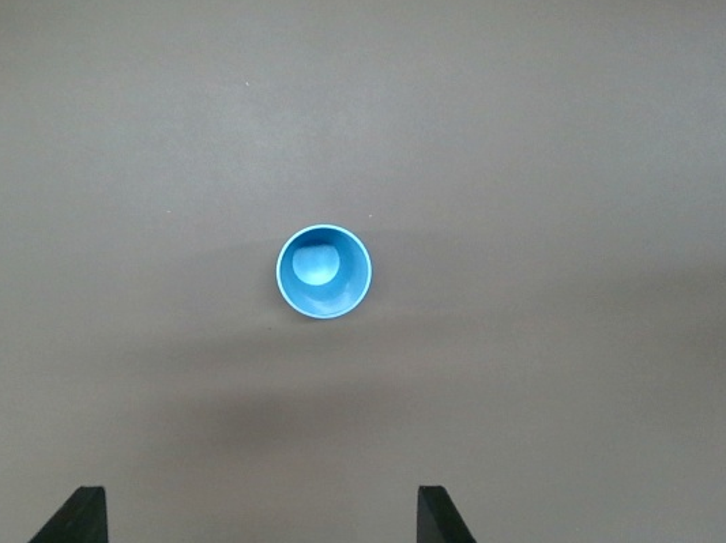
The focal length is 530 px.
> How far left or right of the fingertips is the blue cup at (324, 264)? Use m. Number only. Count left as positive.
-0.037
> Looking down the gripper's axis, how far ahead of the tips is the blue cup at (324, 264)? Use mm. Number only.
370
